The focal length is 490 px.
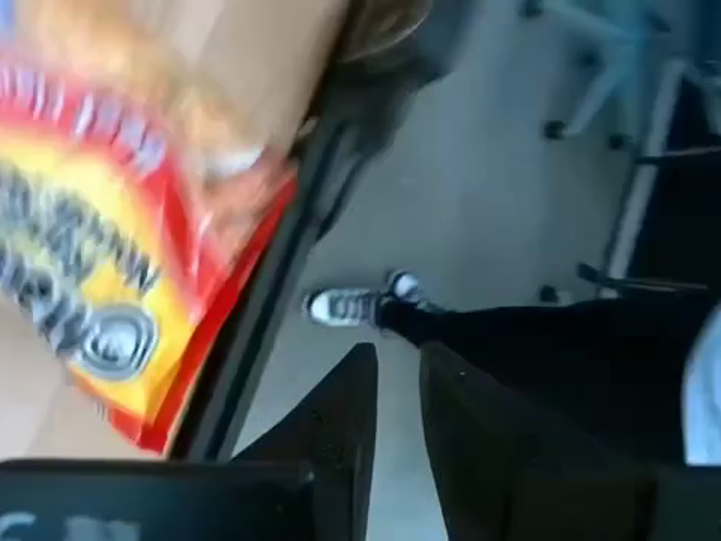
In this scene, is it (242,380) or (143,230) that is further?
(242,380)

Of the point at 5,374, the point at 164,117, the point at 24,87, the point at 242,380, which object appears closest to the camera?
the point at 24,87

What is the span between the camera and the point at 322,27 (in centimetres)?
23.9

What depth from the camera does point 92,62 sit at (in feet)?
0.445

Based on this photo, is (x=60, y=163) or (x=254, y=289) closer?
(x=60, y=163)

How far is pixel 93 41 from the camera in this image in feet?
0.448

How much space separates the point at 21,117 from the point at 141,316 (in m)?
0.062

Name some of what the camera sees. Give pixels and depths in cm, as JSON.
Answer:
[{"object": "packet", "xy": [62, 226], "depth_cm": 13.0}]

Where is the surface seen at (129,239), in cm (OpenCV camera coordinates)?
(-6.8, -0.9, 14.1)

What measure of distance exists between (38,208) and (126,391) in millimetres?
60

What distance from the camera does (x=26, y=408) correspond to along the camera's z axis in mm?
173

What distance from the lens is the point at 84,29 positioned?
0.446 ft

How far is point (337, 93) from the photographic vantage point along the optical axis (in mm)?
231

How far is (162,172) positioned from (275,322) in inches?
3.91

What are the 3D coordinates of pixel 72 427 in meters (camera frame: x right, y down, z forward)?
(-0.111, 0.060, 0.182)

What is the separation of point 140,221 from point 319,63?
0.450 ft

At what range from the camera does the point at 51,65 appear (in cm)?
13.0

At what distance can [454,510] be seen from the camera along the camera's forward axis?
79 millimetres
